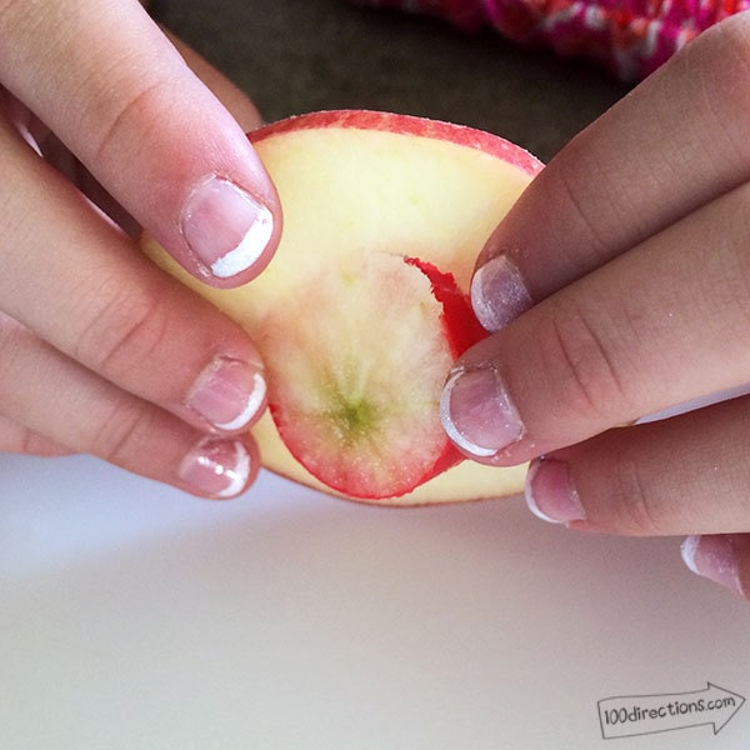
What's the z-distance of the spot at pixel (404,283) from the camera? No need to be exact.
Roughly 20 cm.

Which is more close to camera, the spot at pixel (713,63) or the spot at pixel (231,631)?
The spot at pixel (713,63), I think.

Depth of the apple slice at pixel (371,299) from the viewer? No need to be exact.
It's about 20 cm away.

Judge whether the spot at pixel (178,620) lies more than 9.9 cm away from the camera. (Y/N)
Y.

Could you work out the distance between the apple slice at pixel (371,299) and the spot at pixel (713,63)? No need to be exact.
I get 5 cm.

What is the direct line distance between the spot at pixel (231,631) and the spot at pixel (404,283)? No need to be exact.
7 cm or so.

